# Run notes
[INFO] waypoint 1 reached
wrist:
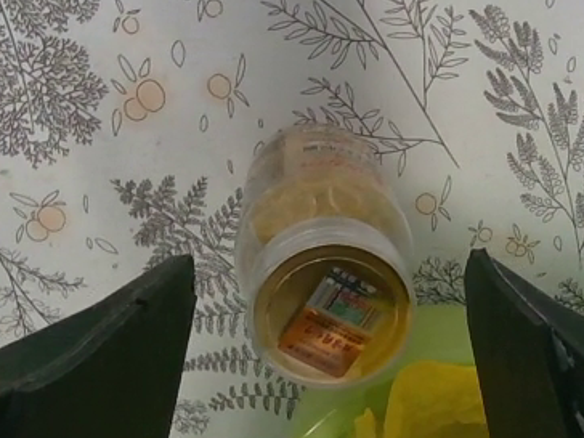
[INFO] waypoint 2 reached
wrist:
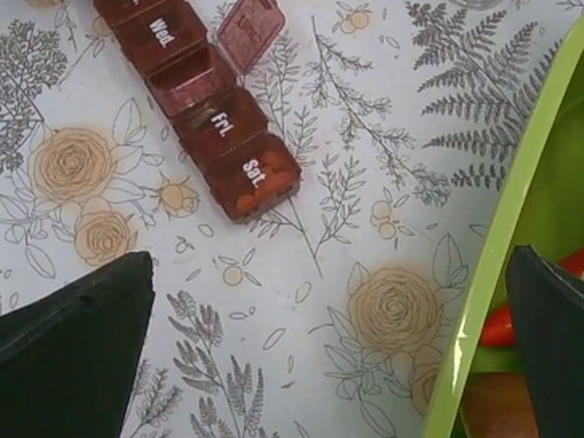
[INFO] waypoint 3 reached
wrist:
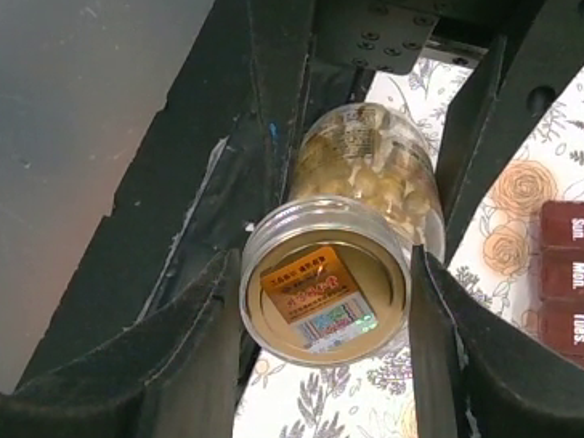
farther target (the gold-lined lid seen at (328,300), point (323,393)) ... Point (323,393)
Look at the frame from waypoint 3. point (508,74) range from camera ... 170 mm
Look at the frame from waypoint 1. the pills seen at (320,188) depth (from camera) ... 165 mm
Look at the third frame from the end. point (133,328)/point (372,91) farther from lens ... Point (372,91)
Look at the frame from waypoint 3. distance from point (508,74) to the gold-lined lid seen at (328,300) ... 83 mm
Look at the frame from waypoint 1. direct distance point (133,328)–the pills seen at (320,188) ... 73 mm
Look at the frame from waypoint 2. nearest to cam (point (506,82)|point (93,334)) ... Point (93,334)
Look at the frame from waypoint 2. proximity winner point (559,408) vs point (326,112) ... Point (559,408)
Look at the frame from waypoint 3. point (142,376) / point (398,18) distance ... 156 mm
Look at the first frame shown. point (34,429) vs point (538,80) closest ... Point (34,429)
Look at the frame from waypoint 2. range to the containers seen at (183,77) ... 301 mm
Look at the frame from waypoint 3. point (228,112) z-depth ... 426 mm
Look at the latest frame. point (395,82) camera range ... 411 mm
